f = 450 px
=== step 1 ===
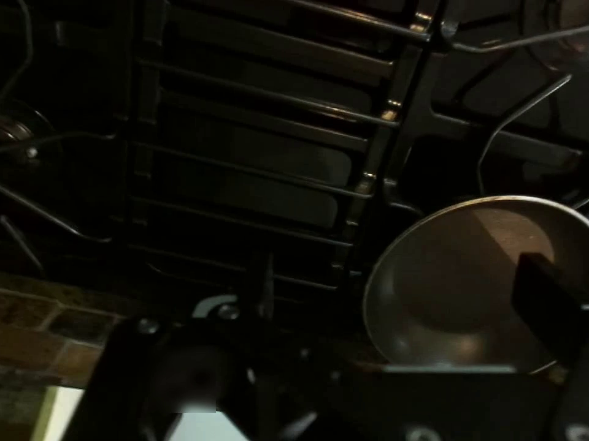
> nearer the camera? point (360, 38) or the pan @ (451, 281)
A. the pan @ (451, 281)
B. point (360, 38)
B
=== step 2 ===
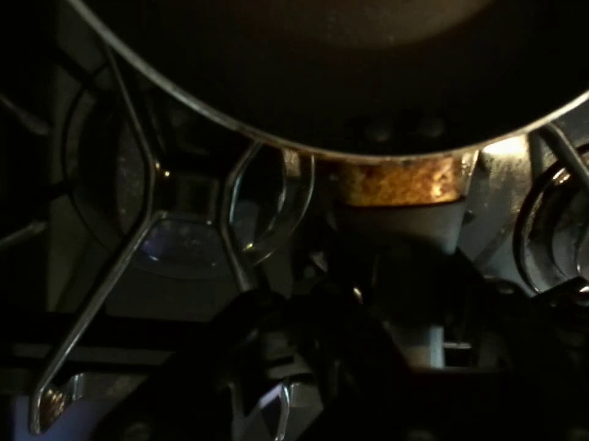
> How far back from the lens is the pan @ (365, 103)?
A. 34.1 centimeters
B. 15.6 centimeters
B
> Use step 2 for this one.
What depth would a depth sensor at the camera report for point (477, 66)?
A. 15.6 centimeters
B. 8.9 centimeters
A
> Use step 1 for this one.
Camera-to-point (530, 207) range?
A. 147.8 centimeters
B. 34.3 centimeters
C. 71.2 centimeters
B
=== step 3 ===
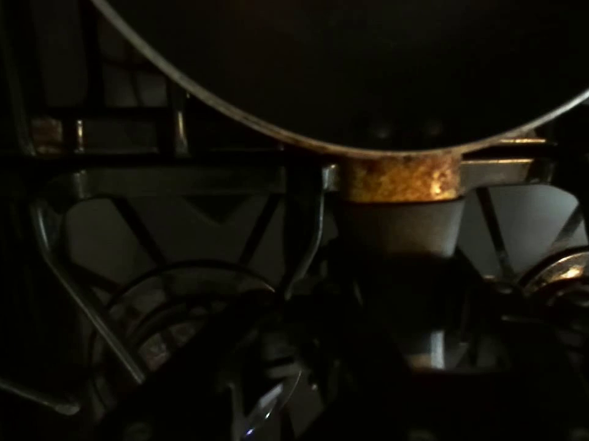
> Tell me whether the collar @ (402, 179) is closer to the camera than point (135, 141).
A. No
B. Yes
B
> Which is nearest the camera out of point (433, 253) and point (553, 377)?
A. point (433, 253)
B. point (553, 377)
B
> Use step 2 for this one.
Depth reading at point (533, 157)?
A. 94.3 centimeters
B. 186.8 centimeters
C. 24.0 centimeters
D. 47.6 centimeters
C
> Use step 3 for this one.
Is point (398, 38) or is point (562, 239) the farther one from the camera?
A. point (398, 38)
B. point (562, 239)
B
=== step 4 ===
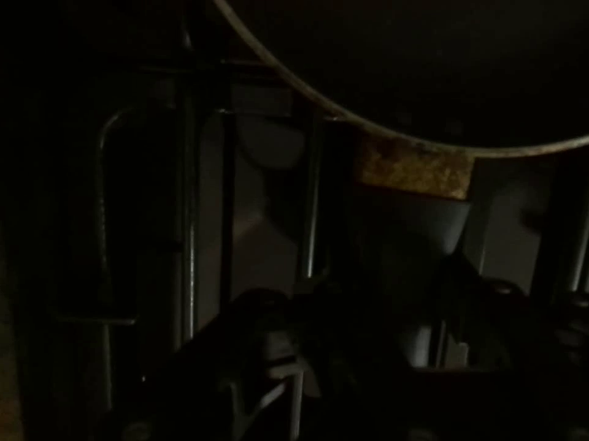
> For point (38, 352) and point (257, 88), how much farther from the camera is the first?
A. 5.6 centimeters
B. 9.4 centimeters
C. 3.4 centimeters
A
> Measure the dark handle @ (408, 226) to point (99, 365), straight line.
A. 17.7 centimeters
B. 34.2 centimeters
A
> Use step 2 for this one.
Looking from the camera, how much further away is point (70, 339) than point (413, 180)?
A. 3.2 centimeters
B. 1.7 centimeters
A
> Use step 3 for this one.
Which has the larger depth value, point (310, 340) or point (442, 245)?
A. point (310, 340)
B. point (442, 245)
B
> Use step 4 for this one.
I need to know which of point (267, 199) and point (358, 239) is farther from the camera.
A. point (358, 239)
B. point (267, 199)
B
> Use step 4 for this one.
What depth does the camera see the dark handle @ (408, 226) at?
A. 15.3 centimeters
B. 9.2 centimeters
A
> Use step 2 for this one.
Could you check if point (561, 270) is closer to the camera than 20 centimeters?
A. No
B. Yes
A
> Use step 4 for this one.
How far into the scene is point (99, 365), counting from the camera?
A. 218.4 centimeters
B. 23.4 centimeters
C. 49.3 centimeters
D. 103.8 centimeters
B
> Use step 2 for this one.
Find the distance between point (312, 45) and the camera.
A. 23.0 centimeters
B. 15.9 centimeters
B
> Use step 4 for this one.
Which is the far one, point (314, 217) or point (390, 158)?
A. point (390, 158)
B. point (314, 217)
B
